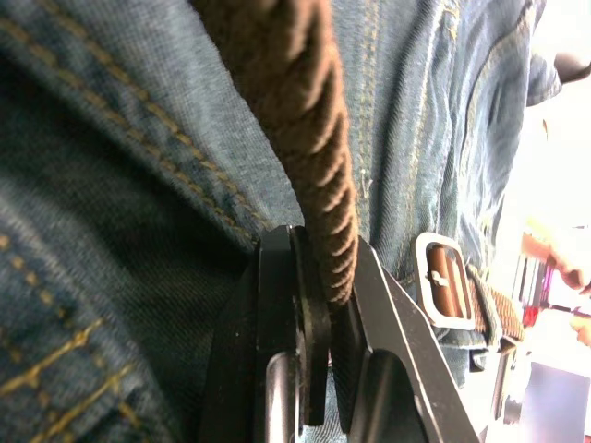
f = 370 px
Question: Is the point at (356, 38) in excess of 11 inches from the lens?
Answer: No

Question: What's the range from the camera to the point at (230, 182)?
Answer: About 3.2 inches

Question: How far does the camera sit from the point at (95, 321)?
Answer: About 2.5 inches

